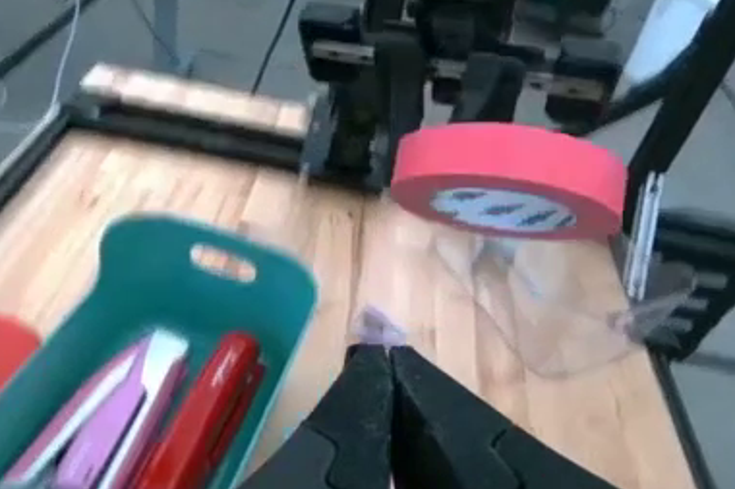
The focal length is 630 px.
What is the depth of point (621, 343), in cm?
68.7
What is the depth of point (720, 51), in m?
0.667
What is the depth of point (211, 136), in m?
0.836
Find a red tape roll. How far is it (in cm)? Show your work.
Pixel: (498, 178)
Endpoints: (395, 168), (624, 191)
Size in pixels = √((624 − 395)² + (191 − 168)²) = 230 px
True size ≈ 10.8 cm
Depth = focal length × true size / size in pixels = 630 × 10.8 / 230 = 29.6 cm
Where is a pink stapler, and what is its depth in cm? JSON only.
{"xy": [64, 460], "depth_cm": 44.3}
